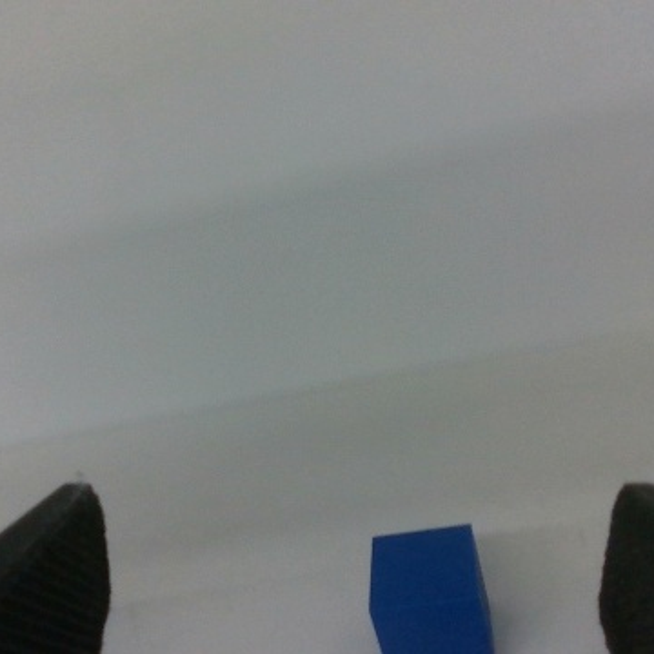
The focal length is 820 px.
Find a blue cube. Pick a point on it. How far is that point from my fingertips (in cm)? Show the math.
Where the fingertips would meet: at (358, 544), depth ≈ 11.9 cm
Blue cube: at (431, 591), depth ≈ 35.7 cm
Ahead = object depth - fingertip depth = 35.7 - 11.9 = 23.8 cm
Right of the fingertips ≈ 4.5 cm
Down from the fingertips ≈ 8.4 cm
Total distance = sqrt(ahead^2 + right^2 + down^2) = sqrt(23.8^2 + 4.5^2 + 8.4^2) = 25.6 cm
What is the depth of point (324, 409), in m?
0.616
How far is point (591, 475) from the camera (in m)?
0.480
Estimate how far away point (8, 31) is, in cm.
56.6
